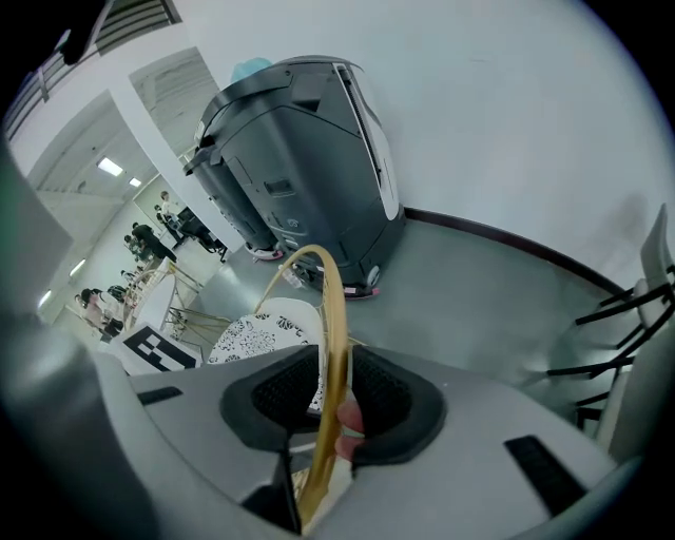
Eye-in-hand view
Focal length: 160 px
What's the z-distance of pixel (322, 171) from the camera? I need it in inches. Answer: 18
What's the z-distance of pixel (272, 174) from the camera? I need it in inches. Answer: 18
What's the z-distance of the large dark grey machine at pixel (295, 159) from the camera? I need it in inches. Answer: 16
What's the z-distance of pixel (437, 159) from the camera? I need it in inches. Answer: 29
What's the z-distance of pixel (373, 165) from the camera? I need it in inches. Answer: 25
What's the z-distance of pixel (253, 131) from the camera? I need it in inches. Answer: 14
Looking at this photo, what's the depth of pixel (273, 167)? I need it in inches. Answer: 17
